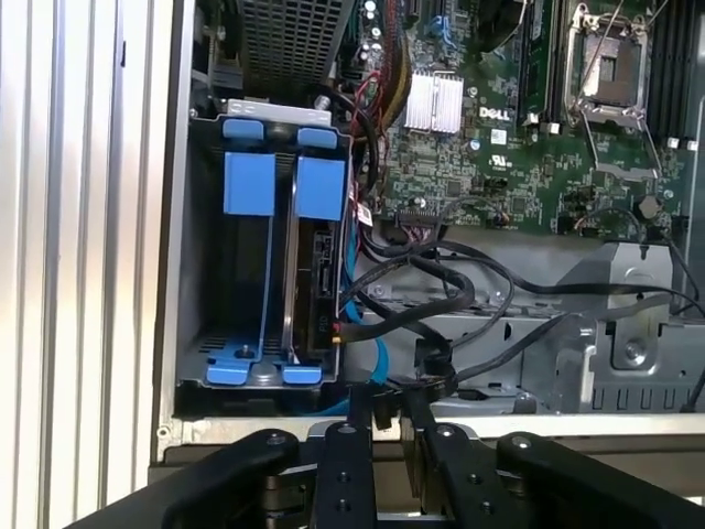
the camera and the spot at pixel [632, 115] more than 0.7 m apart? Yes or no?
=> no
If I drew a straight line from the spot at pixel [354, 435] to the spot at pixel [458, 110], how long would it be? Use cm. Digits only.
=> 28.8
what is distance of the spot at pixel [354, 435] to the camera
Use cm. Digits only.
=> 11.2
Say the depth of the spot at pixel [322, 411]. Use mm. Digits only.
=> 190
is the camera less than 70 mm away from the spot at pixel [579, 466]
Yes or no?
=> no
